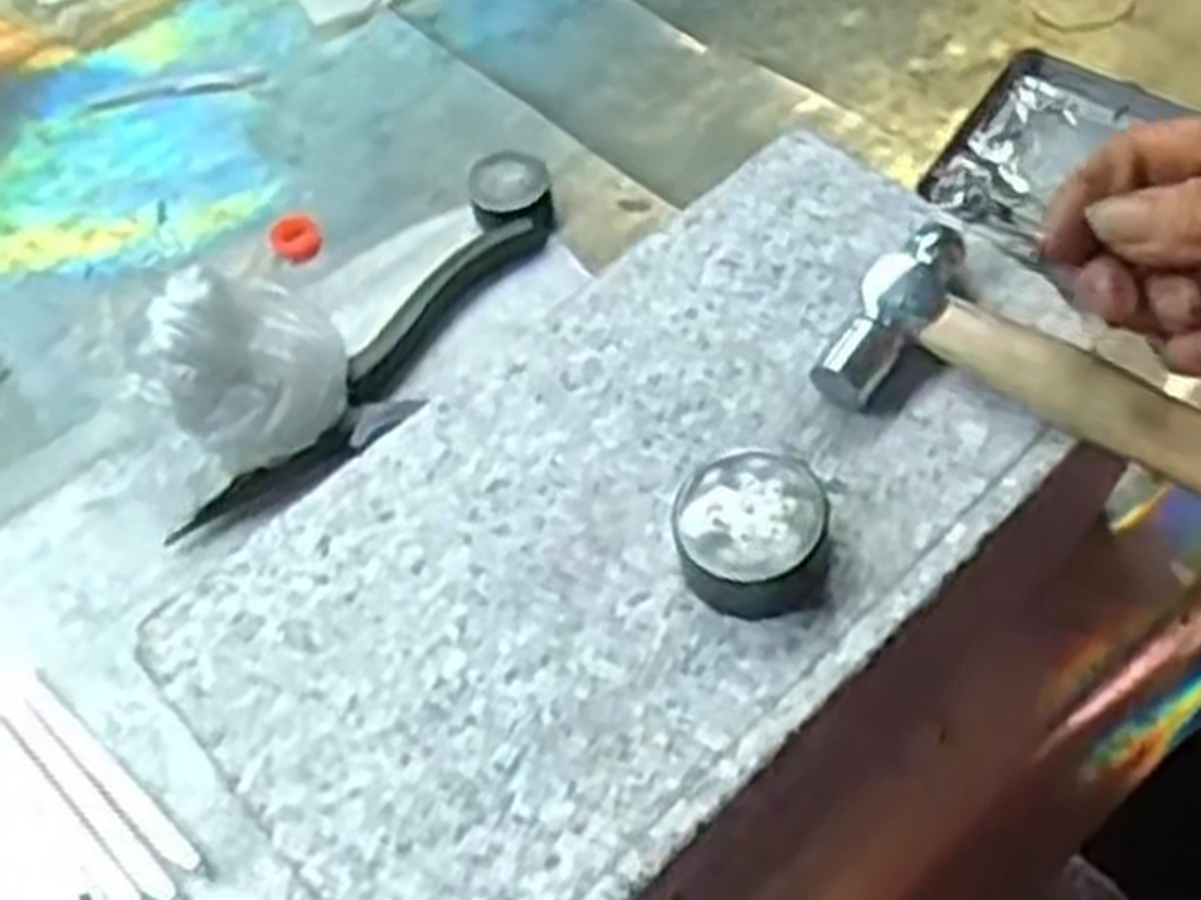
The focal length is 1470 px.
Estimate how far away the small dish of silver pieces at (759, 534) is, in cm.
36.9
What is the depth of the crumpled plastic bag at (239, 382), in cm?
47.2
